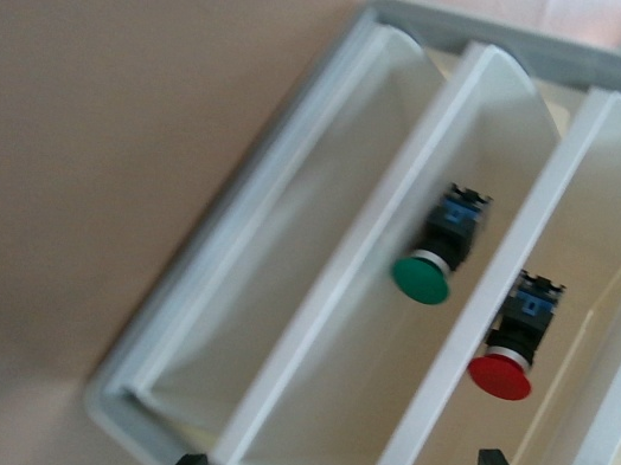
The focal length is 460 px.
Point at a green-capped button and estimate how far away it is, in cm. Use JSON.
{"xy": [436, 249], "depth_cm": 27.6}
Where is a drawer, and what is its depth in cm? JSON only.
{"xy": [590, 297], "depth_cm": 42.7}
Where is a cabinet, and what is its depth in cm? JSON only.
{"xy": [123, 404], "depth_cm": 23.1}
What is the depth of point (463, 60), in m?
0.243
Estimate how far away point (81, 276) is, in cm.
20.9
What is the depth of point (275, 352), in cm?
21.5
